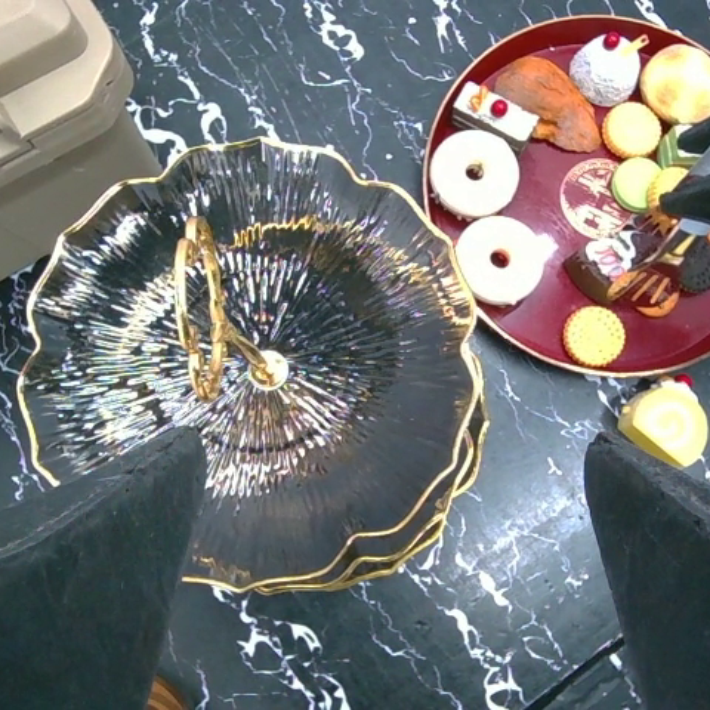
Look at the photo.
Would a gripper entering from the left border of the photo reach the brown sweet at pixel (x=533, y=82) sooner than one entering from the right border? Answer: No.
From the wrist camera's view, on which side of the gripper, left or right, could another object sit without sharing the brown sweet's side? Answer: Left.
